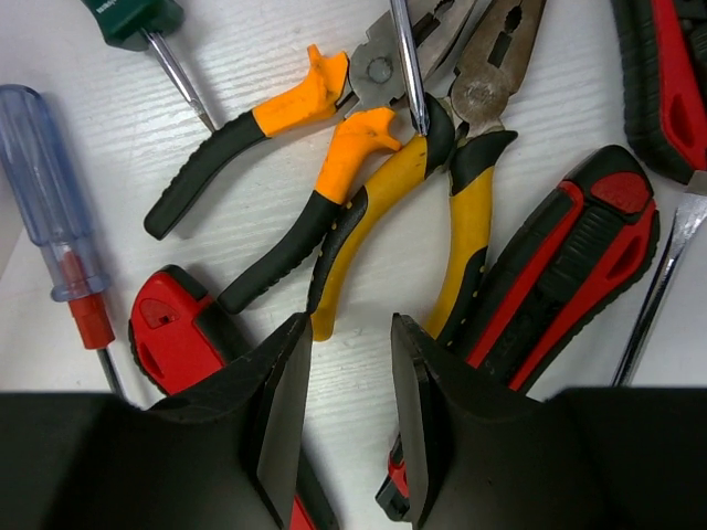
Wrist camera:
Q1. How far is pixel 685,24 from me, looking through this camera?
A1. 12.6 centimeters.

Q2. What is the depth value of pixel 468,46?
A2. 13.6 centimeters.

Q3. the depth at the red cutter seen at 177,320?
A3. 16.0 centimeters.

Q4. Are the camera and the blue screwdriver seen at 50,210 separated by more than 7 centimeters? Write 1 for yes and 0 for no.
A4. 1

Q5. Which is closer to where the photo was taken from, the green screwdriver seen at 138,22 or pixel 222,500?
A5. Pixel 222,500.

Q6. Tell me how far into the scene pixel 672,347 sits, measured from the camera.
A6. 15.7 centimeters.

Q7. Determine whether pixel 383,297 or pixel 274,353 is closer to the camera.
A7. Pixel 274,353.

